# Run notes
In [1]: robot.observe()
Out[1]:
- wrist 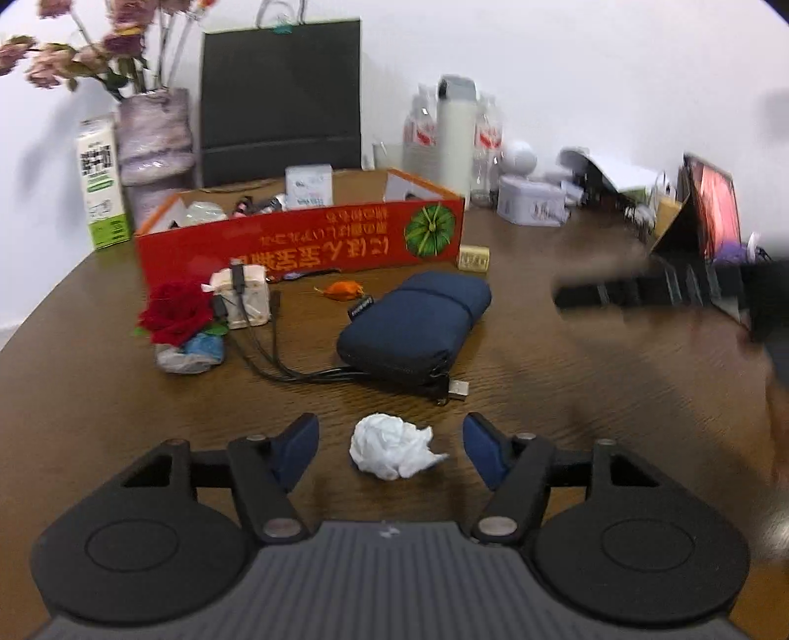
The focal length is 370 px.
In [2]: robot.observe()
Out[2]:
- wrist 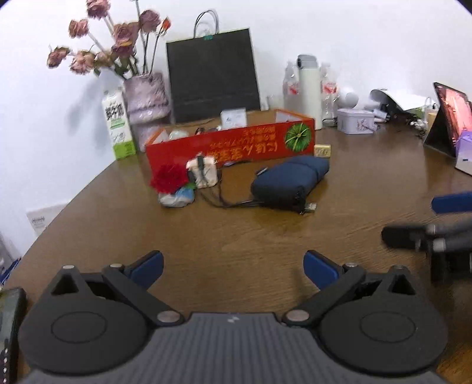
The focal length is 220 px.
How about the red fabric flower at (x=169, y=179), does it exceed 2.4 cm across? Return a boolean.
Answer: true
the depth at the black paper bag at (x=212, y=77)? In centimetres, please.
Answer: Roughly 56.5 cm.
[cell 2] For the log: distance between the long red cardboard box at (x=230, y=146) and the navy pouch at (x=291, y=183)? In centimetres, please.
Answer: 18.2 cm or so.
